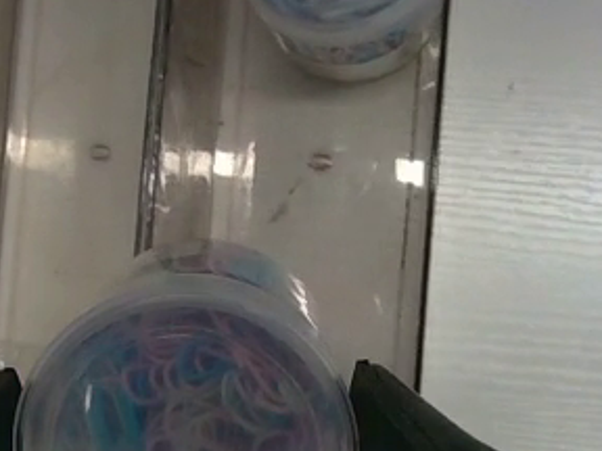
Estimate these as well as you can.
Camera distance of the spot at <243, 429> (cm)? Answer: Roughly 14 cm from the viewpoint.
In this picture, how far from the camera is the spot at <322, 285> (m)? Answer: Looks like 0.28 m.
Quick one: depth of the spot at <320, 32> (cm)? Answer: Roughly 24 cm.
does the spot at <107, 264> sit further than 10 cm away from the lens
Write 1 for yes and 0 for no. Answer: 1
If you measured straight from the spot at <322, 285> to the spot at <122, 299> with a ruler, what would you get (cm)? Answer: About 14 cm, straight-line.
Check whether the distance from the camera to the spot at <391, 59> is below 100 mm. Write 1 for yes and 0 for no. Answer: 0
